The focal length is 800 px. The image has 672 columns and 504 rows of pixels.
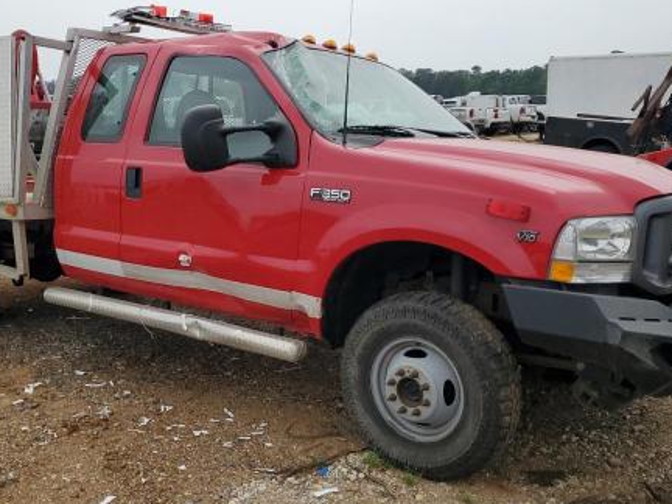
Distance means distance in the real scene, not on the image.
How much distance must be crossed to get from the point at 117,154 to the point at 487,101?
32.1 meters

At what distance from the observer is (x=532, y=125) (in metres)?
29.7

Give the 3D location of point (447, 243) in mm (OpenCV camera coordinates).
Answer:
(469, -37, 3432)

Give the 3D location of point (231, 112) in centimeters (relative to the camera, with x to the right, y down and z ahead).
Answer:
(-56, -74, 424)

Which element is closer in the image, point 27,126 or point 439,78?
point 27,126

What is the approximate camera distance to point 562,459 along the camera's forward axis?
3.92m

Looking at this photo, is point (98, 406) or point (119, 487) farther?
point (98, 406)

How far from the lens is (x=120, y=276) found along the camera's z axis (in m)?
4.67

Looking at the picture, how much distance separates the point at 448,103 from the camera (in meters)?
34.8

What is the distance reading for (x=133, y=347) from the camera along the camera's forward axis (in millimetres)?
5482

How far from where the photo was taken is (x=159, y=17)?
524cm

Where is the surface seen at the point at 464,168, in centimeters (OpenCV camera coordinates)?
(55, -36, 348)

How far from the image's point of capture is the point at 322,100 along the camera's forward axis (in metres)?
4.15

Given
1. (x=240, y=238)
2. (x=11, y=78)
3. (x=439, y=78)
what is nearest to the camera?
(x=240, y=238)

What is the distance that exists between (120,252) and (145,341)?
3.95 feet

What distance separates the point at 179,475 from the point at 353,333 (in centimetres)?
103

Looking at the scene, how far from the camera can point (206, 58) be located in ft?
14.3

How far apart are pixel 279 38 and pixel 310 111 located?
0.67 m

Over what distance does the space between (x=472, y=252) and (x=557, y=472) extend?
1.19 meters

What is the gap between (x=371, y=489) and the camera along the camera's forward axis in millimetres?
3515

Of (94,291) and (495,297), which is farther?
(94,291)

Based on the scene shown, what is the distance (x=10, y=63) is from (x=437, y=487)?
11.7 feet

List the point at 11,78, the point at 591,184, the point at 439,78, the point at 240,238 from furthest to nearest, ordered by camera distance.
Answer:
the point at 439,78
the point at 11,78
the point at 240,238
the point at 591,184
